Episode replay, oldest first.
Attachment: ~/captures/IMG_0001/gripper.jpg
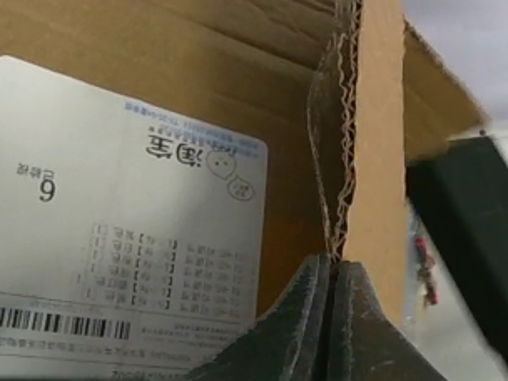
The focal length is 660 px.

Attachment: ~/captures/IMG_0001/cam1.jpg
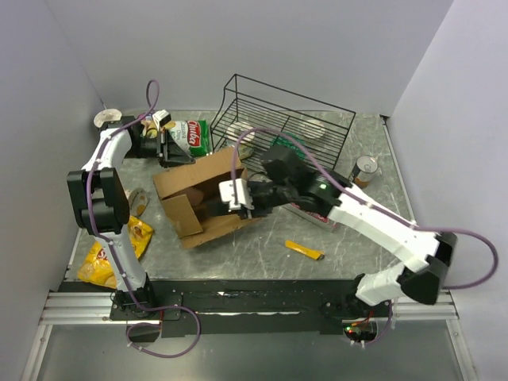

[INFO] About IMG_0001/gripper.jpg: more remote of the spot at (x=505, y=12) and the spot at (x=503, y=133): spot at (x=505, y=12)
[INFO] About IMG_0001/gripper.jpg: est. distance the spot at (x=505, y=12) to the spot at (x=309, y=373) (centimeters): 90.1
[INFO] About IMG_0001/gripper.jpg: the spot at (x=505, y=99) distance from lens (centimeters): 97.9
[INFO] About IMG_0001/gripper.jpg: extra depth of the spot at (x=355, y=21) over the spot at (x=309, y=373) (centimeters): 8.3
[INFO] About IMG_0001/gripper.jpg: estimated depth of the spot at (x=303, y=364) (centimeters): 8.7
